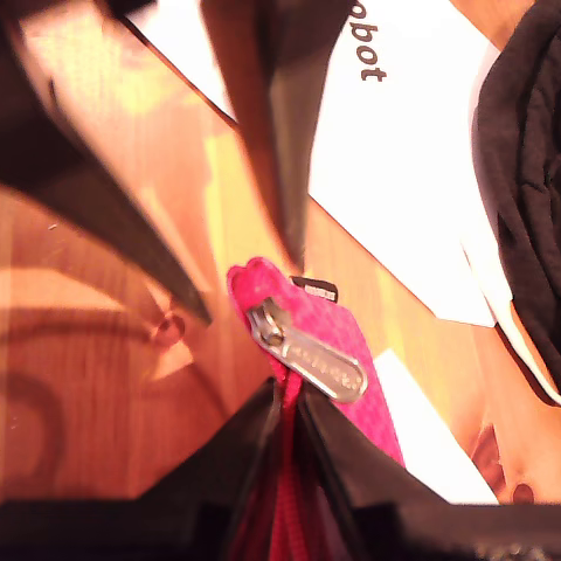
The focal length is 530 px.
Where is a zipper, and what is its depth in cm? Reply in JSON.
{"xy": [336, 373], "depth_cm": 12.0}
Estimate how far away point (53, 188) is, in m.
0.11
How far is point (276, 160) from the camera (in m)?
0.13
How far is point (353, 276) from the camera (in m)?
0.28
